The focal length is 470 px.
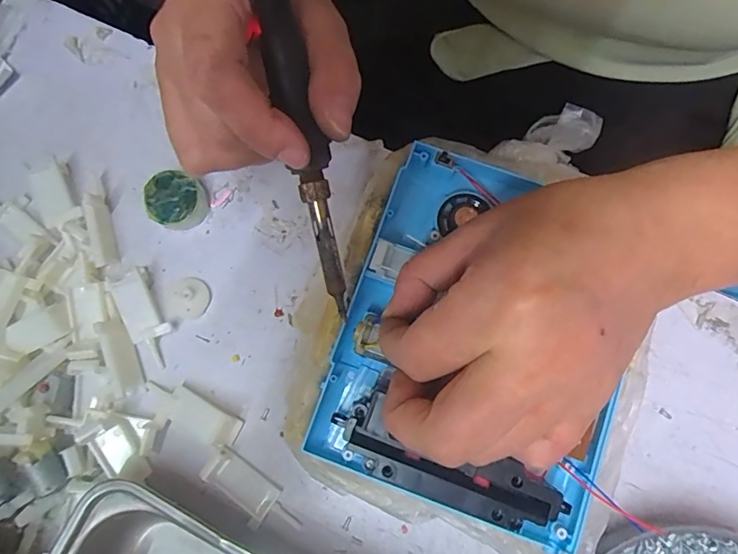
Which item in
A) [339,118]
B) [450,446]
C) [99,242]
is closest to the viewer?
[450,446]

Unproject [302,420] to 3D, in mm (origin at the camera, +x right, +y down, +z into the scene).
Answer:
(-32, 69, 226)

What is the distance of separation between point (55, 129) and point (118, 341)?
0.145 meters

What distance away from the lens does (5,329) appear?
9.86 inches

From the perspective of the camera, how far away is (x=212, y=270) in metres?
0.278

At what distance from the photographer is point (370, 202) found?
0.238m

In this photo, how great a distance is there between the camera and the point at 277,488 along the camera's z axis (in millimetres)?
253

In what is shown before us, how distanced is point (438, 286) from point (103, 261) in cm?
19.3

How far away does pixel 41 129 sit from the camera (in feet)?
0.966

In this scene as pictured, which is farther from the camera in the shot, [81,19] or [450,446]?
[81,19]

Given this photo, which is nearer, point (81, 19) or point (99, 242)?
point (99, 242)

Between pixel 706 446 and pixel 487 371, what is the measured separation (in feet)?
0.613

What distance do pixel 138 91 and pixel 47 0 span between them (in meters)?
0.096

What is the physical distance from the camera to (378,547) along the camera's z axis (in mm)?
250

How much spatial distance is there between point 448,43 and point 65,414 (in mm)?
334

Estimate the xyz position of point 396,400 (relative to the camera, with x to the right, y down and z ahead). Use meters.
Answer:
(0.010, 0.047, 0.177)

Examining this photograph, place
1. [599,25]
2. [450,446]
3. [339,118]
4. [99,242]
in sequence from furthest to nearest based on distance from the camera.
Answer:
[99,242] > [599,25] > [339,118] > [450,446]

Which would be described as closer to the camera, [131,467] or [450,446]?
[450,446]

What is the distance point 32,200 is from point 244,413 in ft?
0.607

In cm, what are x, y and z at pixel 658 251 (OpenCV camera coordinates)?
(10.6, -0.9, 17.1)

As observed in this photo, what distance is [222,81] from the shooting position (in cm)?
15.8

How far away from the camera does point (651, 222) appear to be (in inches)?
6.70

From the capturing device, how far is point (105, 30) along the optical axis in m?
0.303
